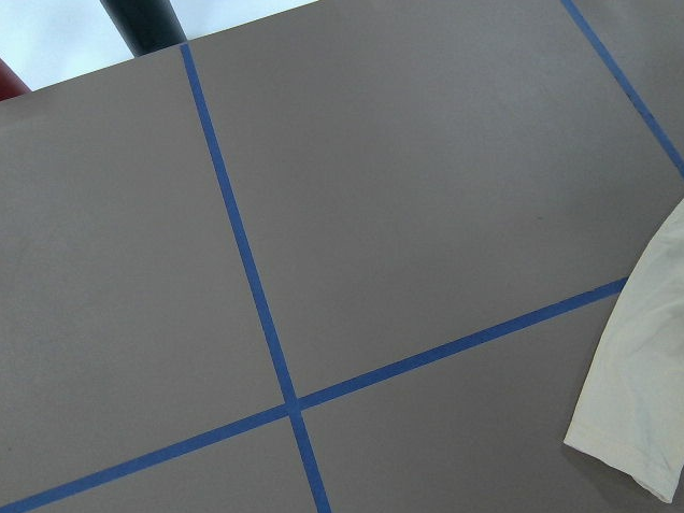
Along the viewing direction, how far away is pixel (181, 382)?
1: 78.4 inches 2: 171.4 inches 3: 16.4 inches 4: 35.9 inches
Answer:
3: 16.4 inches
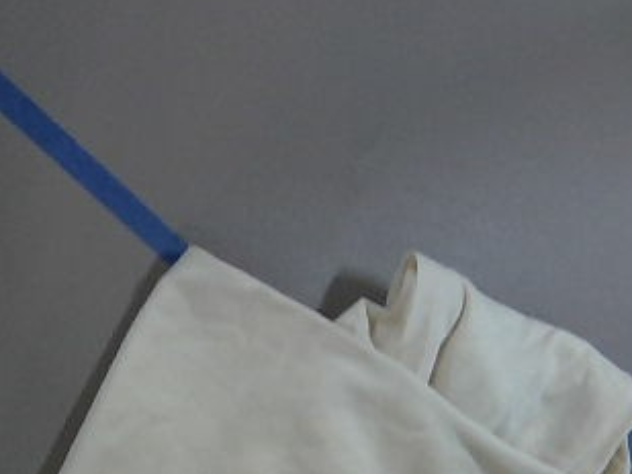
Along the viewing direction, how far away is pixel (520, 41)?
1: 52.1 inches 2: 16.6 inches 3: 29.5 inches
Answer:
2: 16.6 inches
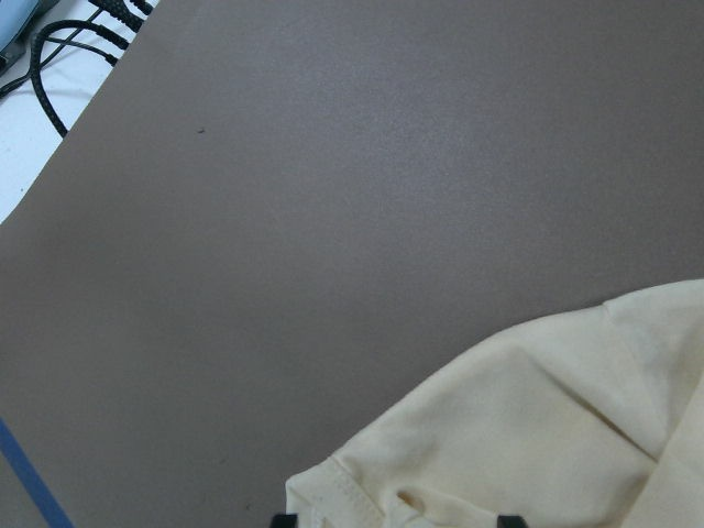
Along the viewing direction, how far away is pixel (367, 315)?
1: 26.6 inches 2: 8.2 inches 3: 12.1 inches 4: 18.0 inches
Answer:
2: 8.2 inches
